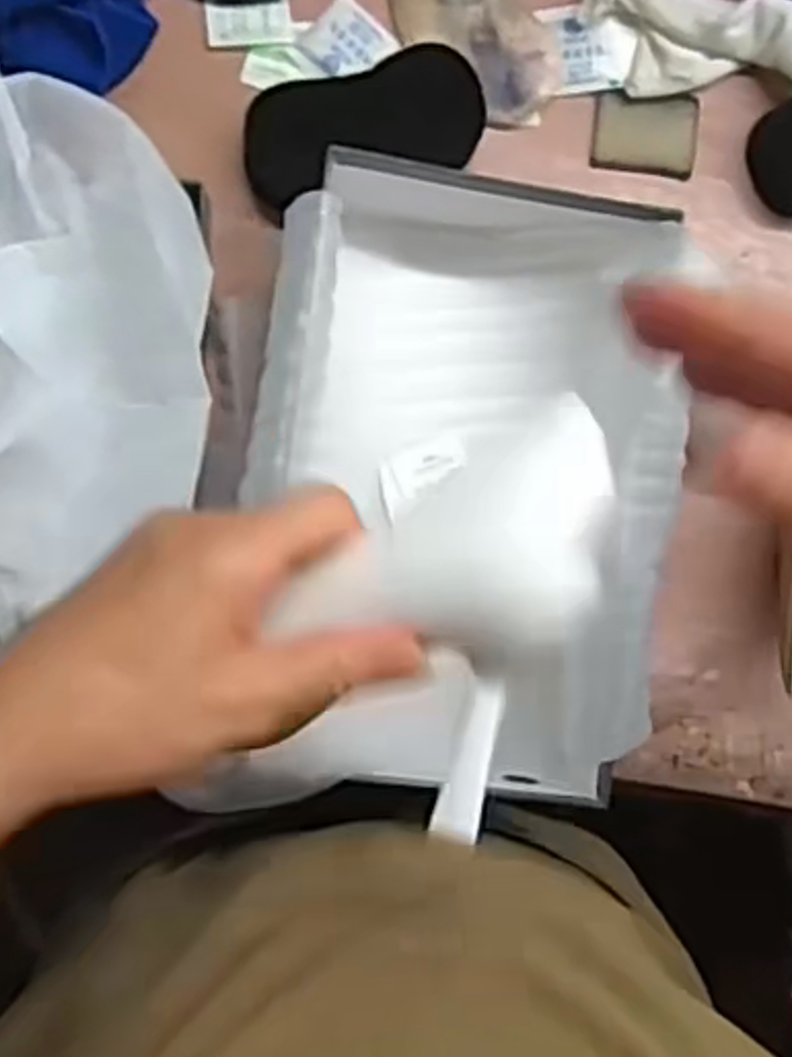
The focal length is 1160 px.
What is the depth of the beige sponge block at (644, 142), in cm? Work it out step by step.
Opposite edges: (590, 137), (698, 137)
Physical size ~ 6.2 cm
Apparent size = 698 - 590 = 108 px
Depth = focal length * physical size / apparent size = 1160 * 6.2 / 108 = 66.6 cm
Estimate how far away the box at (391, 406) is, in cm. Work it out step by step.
Opposite edges: (425, 166), (425, 787)
Physical size ~ 31.3 cm
Apparent size = 787 - 166 = 621 px
Depth = focal length * physical size / apparent size = 1160 * 31.3 / 621 = 58.5 cm
